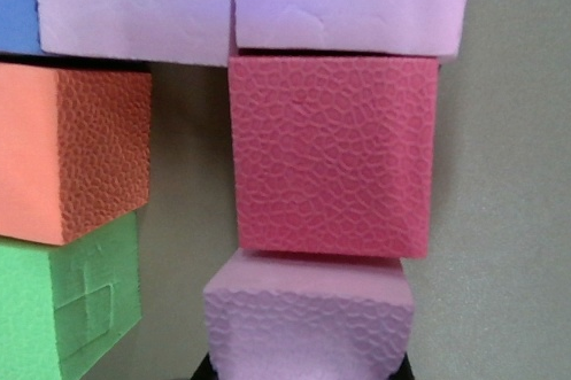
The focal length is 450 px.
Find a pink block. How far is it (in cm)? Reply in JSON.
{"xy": [307, 373], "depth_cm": 13.9}
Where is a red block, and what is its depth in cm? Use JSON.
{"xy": [332, 155], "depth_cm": 13.1}
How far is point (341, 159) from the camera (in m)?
0.131
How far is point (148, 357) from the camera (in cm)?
22.9
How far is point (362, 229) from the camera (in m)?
0.135
